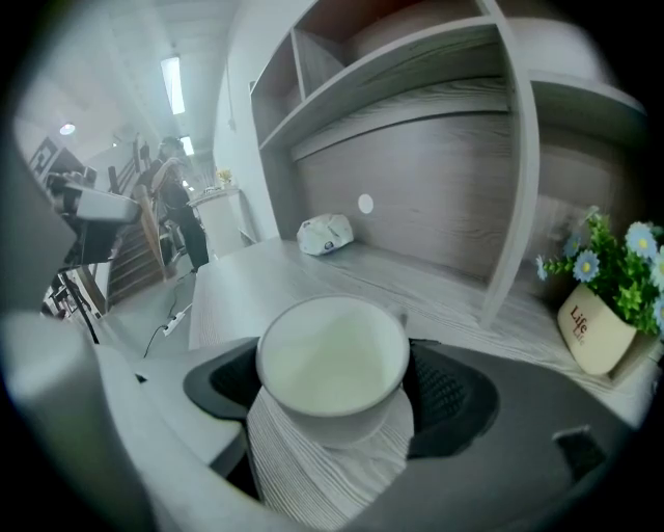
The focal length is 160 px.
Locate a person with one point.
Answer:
(171, 198)

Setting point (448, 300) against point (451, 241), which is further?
point (451, 241)

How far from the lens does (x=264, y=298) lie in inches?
11.36

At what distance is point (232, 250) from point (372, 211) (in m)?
1.44

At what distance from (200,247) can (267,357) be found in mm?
1754

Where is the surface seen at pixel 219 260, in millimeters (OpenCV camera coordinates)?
(-439, -14, 529)

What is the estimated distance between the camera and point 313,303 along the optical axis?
0.09m

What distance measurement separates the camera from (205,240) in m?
1.28

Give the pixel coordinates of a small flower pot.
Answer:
(601, 325)

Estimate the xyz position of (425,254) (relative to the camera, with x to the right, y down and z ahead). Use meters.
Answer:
(0.204, -0.021, 0.314)

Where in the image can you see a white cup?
(332,358)

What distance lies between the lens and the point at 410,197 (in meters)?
0.29

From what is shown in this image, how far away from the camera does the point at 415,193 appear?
27.9 cm

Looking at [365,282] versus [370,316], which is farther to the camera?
[365,282]

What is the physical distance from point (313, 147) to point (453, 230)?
1.474 ft

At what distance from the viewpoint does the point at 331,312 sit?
0.290 feet

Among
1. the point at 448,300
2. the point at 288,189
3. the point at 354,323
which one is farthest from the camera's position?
the point at 288,189

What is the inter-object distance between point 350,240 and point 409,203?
0.622 ft

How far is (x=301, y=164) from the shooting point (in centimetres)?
51.2

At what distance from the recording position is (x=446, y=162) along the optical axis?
20.7 centimetres

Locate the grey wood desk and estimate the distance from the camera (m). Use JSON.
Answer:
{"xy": [281, 286], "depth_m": 0.319}
